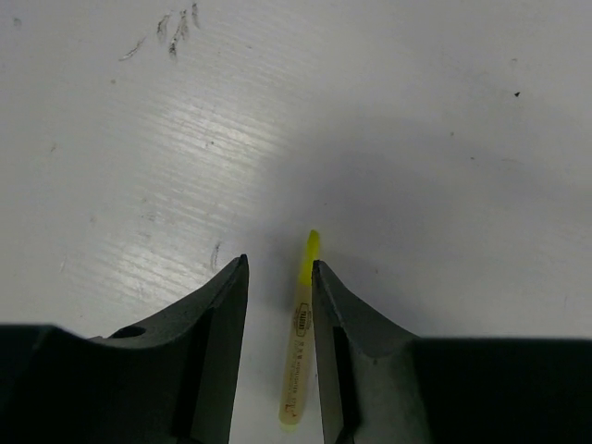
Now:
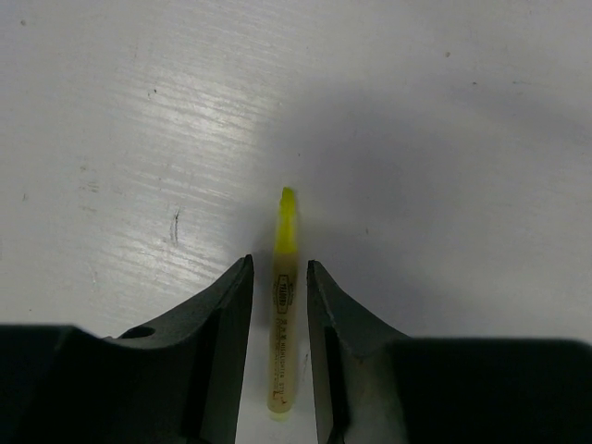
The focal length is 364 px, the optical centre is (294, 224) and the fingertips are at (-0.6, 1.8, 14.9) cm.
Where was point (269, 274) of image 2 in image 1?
[293, 302]
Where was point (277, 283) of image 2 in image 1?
[298, 310]
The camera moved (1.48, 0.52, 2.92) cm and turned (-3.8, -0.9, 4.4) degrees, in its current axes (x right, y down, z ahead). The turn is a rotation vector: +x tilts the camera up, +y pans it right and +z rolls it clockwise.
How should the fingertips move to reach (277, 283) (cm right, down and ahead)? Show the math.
Same point in image 1: (298, 310)
Lens distortion: small
Without the rotation = (298, 310) rotated by (3.8, 0.9, -4.4) degrees = (309, 284)
Disparity in x = 309 − 277 = 32 px
Pixels from centre = 309 − 294 = 15 px
Depth = (focal length × move right − pixels from centre × move ahead) ÷ disparity = (364 × 1.48 − 15 × 2.92) ÷ 32 = (538.72 − 43.8) ÷ 32 = 494.92 ÷ 32 = 15.5 cm
Right of the camera = (x − centre x) × depth ÷ focal length = (277 − 294) × 15.5 ÷ 364 = -0.7 cm
Down from the camera = (y − centre y) × depth ÷ focal length = (283 − 224) × 15.5 ÷ 364 = 2.5 cm
Offset = (right, down, depth) − fingertips = (-0.7, 2.5, 15.5) − (-0.6, 1.8, 14.9) = (-0.1, 0.7, 0.6) cm
Is that point where the fingertips would close? yes
